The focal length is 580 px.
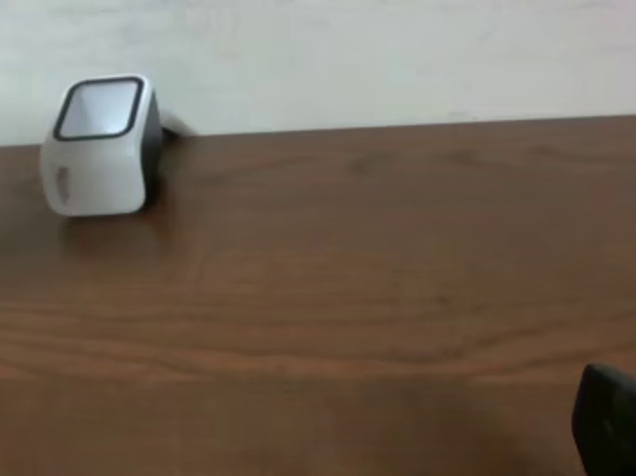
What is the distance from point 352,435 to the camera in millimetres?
292

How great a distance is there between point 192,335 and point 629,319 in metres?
0.256

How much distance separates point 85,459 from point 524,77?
0.491m

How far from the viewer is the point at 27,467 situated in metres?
0.282

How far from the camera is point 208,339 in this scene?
35.3 centimetres

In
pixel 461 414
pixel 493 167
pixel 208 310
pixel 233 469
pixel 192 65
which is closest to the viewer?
pixel 233 469

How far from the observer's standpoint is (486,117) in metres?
0.584

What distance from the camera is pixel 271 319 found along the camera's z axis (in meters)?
0.366

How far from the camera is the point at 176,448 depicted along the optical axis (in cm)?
28.9

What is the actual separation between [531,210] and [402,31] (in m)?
0.209

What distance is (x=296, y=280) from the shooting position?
15.65 inches

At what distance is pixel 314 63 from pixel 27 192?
0.302 m

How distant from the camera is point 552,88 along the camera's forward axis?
0.565m

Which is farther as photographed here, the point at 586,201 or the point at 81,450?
the point at 586,201

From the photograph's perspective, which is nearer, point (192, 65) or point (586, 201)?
point (586, 201)

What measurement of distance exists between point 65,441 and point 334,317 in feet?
0.546

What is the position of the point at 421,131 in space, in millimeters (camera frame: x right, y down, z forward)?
(101, -106, 582)

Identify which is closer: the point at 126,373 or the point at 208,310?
the point at 126,373

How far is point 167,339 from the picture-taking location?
35.5 centimetres

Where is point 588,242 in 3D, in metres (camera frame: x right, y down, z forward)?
(0.184, 0.003, 0.415)

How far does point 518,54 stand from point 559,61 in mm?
38

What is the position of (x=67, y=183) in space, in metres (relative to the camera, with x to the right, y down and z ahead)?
(-0.208, -0.045, 0.463)

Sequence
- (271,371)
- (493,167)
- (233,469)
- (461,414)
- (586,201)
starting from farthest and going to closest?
1. (493,167)
2. (586,201)
3. (271,371)
4. (461,414)
5. (233,469)
